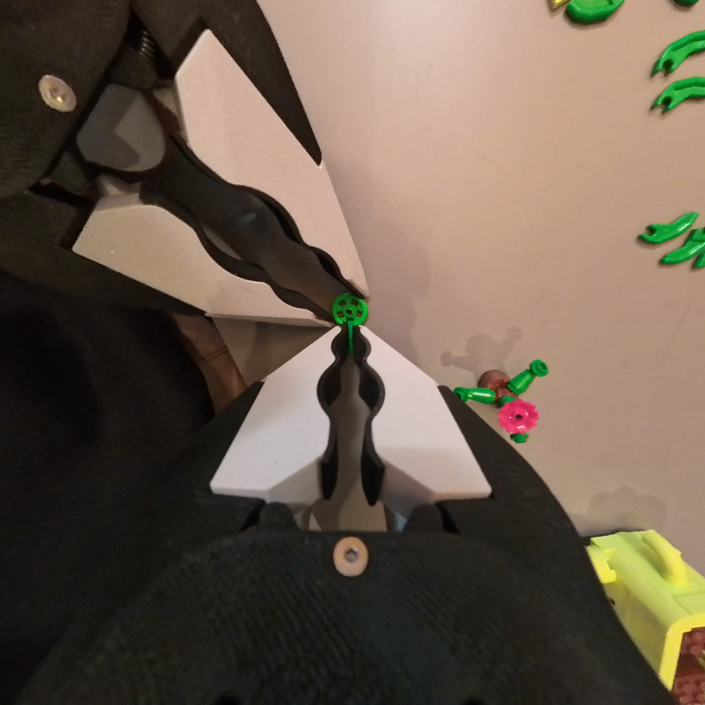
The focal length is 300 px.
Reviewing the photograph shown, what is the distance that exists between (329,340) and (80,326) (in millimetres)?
151

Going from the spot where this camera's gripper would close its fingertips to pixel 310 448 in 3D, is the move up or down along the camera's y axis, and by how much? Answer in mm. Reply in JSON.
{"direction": "down", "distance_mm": 38}

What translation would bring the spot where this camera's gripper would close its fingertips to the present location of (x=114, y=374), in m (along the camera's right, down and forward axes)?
(-0.136, 0.027, 0.016)

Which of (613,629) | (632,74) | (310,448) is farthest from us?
(632,74)

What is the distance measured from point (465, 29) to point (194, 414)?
23.2cm

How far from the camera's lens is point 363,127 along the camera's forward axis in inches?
5.26

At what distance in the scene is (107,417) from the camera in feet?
0.538

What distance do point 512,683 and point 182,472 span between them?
0.224 feet

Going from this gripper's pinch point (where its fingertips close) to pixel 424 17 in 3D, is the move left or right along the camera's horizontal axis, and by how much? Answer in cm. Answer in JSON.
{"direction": "right", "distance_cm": 2.9}

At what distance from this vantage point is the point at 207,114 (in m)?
0.078

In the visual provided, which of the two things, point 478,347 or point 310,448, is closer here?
point 310,448

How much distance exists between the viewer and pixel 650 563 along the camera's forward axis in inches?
5.67

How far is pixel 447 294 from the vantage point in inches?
5.78

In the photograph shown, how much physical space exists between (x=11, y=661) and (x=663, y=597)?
0.281 metres

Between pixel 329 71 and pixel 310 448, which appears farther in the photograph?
pixel 329 71

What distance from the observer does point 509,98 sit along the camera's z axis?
4.79 inches

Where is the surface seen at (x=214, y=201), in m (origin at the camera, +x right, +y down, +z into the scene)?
(-0.072, -0.079, 0.154)

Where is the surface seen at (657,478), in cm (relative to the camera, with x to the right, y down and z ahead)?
(15.8, 6.5, 15.3)

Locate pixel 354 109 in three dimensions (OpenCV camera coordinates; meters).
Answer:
(0.001, -0.109, 0.132)

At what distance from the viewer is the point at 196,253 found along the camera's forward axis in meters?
0.098

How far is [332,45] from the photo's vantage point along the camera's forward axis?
0.127m

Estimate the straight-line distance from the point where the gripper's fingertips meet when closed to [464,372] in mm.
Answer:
64

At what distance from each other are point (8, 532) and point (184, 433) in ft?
0.259

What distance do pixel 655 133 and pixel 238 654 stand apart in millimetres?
200

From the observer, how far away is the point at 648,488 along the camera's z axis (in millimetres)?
155

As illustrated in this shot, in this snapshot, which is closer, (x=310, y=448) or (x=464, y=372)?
(x=310, y=448)

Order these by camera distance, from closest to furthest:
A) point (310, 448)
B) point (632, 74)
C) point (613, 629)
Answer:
point (613, 629), point (310, 448), point (632, 74)
